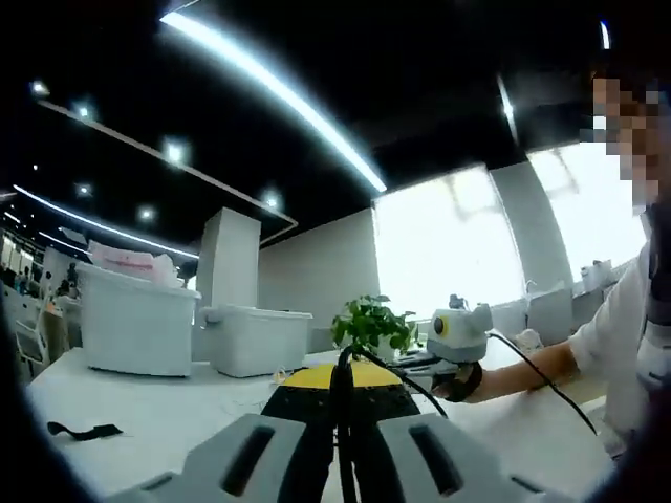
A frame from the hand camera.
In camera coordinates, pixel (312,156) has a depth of 250 cm.
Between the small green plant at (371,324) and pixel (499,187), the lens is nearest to the small green plant at (371,324).
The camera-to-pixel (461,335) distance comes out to 23 cm.
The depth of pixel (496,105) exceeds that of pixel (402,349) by 64 cm.
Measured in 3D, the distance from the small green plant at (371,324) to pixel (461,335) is 75 cm.
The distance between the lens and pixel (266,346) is 69 cm.
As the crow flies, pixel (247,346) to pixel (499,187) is 292 cm.
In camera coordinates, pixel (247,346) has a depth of 63 cm.
